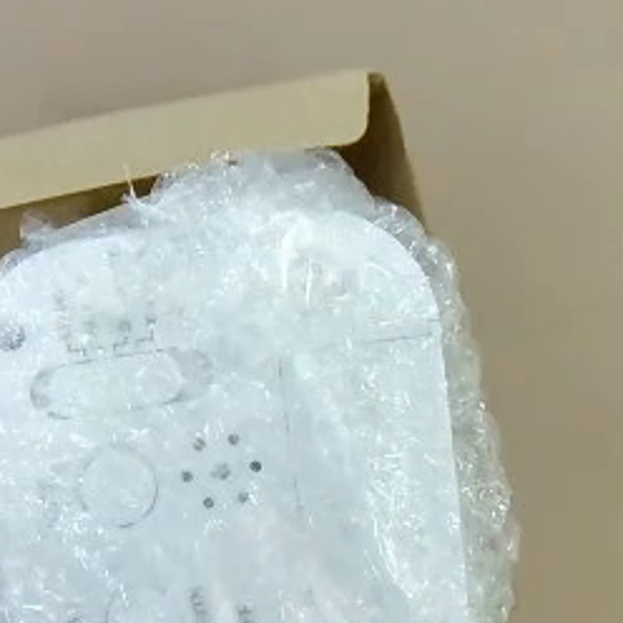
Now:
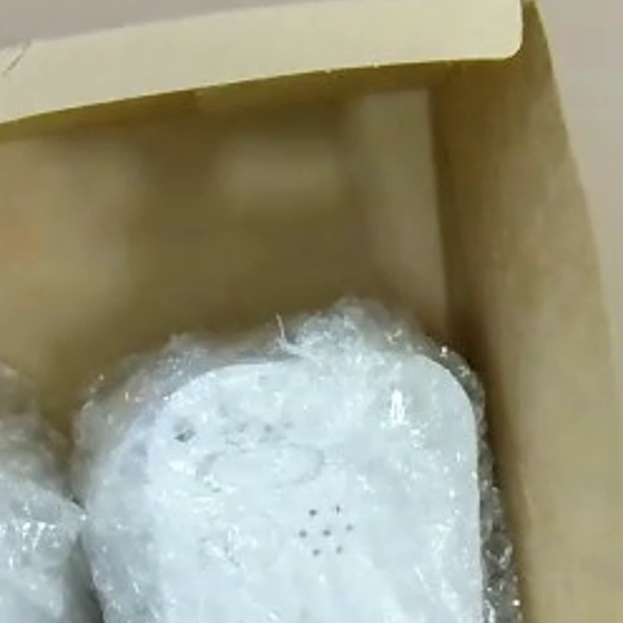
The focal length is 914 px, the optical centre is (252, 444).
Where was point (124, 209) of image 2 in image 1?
hidden
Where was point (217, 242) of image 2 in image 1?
hidden
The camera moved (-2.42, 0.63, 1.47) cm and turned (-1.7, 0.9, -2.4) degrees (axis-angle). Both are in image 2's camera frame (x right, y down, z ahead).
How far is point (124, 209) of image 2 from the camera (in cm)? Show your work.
Same point in image 1: hidden, so can't triangulate
Depth by eye ≈ 22.4 cm
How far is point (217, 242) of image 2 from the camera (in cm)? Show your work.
Same point in image 1: hidden, so can't triangulate
Depth by eye ≈ 22.7 cm
